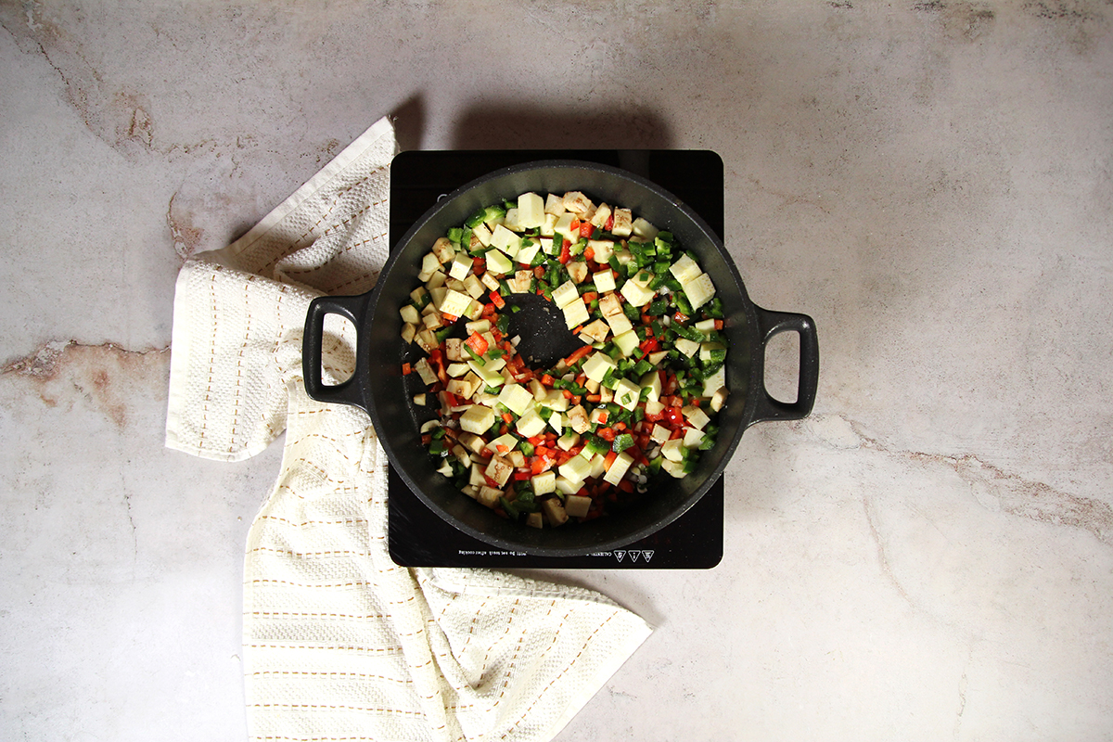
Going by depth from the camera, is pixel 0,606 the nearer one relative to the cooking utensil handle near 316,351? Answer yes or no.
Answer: No
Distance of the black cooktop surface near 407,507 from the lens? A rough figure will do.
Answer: Roughly 714 millimetres
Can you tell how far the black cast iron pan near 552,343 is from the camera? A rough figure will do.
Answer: Roughly 717 millimetres
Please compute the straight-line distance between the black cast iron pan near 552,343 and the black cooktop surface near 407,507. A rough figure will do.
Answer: Roughly 186 millimetres
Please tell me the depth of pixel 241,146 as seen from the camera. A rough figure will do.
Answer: Roughly 781 millimetres
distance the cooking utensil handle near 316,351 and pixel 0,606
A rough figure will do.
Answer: Roughly 452 millimetres
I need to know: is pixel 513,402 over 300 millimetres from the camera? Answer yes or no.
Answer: Yes
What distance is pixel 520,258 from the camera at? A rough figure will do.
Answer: Roughly 706 millimetres
